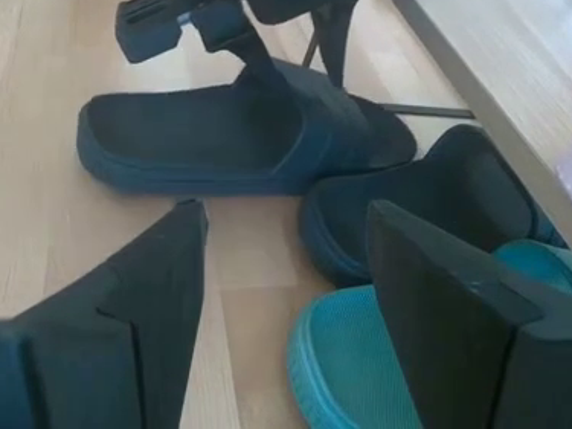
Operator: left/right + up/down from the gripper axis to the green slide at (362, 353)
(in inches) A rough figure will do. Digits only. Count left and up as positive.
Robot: -2, -5
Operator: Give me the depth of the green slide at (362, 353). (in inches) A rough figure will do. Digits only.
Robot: 10
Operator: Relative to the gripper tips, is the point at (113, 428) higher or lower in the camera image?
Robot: lower
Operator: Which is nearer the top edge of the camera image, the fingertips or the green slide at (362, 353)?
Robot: the fingertips
